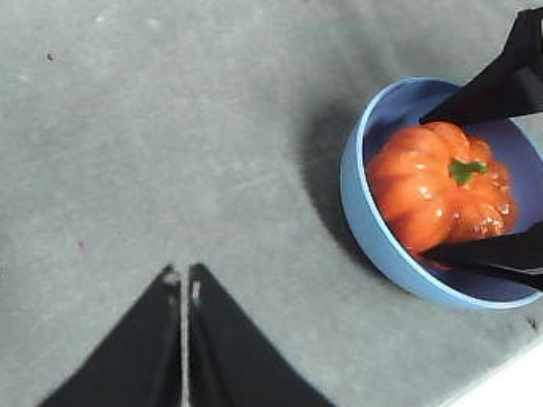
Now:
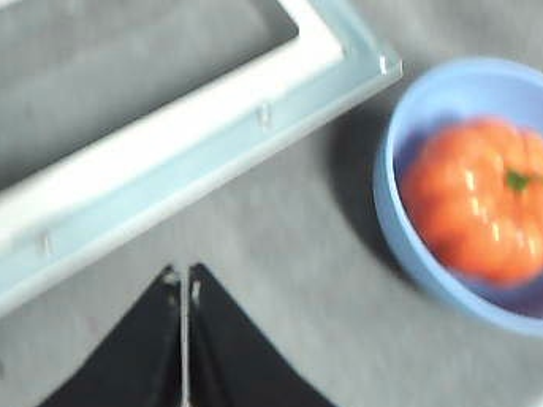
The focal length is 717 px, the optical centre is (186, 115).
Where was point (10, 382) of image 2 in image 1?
[2, 276]
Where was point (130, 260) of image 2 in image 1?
[121, 194]
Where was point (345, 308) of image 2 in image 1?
[303, 272]
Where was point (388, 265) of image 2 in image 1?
[344, 244]
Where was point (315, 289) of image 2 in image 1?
[279, 251]
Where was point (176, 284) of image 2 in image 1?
on the gripper
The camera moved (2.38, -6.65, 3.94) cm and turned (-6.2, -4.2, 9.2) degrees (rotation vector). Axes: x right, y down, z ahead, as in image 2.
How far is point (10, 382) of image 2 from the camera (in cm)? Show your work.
Same point in image 1: (2, 276)
Lens distortion: small
Corrected for the turn = (2, 276) rotated by (6.2, 4.2, -9.2) degrees = (81, 217)
Shift in y = 217 − 382 = -165 px
Pixels from centre = 217 − 115 = 102 px
Depth = (focal length × move down − pixels from centre × move ahead) / shift = (717 × (-6.65) − 102 × 3.94) / (-165) = (-4768.05 − 401.88) / (-165) = -5169.93 / (-165) = 31.3 cm
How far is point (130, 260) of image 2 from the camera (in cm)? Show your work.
Same point in image 1: (121, 194)
Lens distortion: small
Corrected for the turn = (121, 194) rotated by (6.2, 4.2, -9.2) degrees = (181, 121)
Shift in y = 121 − 260 = -139 px
Pixels from centre = 121 − 115 = 6 px
Depth = (focal length × move down − pixels from centre × move ahead) / shift = (717 × (-6.65) − 6 × 3.94) / (-139) = (-4768.05 − 23.64) / (-139) = -4791.69 / (-139) = 34.5 cm
